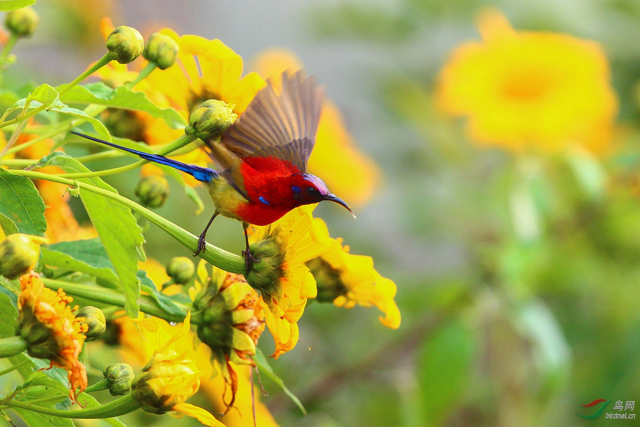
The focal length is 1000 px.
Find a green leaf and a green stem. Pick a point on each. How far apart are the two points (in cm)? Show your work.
Green leaf: at (110, 229), depth ≈ 44.8 cm
Green stem: at (158, 220), depth ≈ 43.1 cm
Difference in the image plane ≈ 2.5 cm
Depth difference = 44.8 - 43.1 = 1.7 cm
Straight-line distance = √(difference in the image plane² + depth difference²) = √(2.5² + 1.7²) = 3.0 cm
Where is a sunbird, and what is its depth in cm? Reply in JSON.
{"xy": [262, 159], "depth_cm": 52.6}
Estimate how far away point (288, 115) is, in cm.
52.3
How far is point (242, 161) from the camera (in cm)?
52.3
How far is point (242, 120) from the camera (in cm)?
50.3
